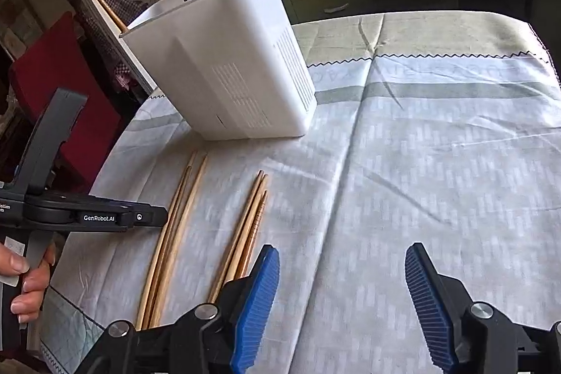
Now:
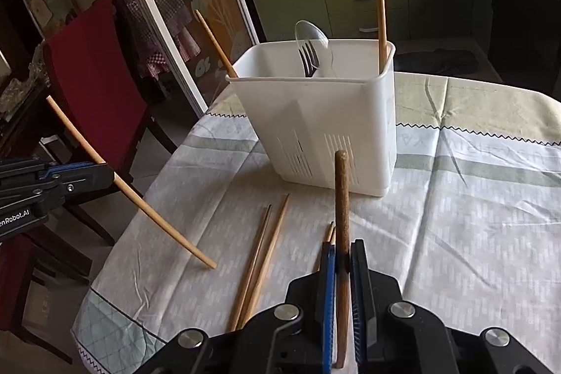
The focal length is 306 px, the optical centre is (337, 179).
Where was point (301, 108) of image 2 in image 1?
[182, 44]
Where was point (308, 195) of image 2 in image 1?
[228, 149]
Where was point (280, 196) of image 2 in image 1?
[200, 156]
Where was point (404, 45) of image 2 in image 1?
hidden
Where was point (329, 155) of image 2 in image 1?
[228, 93]
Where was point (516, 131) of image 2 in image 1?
[464, 48]
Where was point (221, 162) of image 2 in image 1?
[154, 138]
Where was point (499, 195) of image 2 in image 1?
[446, 113]
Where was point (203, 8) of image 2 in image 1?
hidden
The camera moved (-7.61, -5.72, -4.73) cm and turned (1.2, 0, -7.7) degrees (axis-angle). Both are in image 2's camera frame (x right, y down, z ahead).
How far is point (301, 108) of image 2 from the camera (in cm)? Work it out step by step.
Match in image 1: (182, 44)
Lens distortion: too large to triangulate
Depth ≈ 24.9 cm
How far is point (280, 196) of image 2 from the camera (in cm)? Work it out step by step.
Match in image 1: (200, 156)
Lens distortion: too large to triangulate
Depth ≈ 35.5 cm
